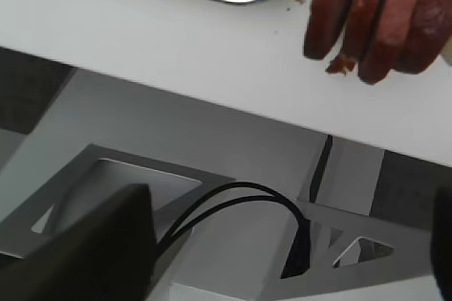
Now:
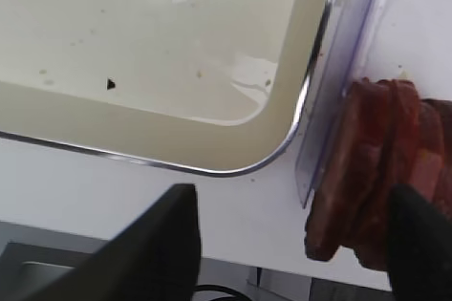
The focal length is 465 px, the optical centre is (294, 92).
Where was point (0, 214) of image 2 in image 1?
[62, 56]
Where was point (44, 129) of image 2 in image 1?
out of view
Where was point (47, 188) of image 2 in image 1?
[99, 32]
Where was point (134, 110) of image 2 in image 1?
out of view
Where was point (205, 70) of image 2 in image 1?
out of view
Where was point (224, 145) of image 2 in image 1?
out of view
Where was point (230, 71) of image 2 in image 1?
out of view
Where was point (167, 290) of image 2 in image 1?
on the gripper
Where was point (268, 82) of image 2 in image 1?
out of view
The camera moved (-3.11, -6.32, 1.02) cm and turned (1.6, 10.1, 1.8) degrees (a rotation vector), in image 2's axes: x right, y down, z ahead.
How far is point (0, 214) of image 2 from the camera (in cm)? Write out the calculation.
In image 1: (62, 56)
Lens distortion: small
With the camera's turn undone = (62, 56) rotated by (-1.6, -10.1, -1.8) degrees = (-52, 75)
Parallax in y = 75 - 214 = -139 px
Pixels from centre = 75 - 92 = -17 px
Depth = (focal length * move down - pixels from centre * move ahead) / parallax = (465 * (-6.32) - (-17) * 1.02) / (-139) = (-2938.8 - (-17.34)) / (-139) = -2921.46 / (-139) = 21.0 cm
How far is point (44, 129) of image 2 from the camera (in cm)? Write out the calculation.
In image 1: out of view, so can't triangulate
Estimated depth ≈ 17.6 cm
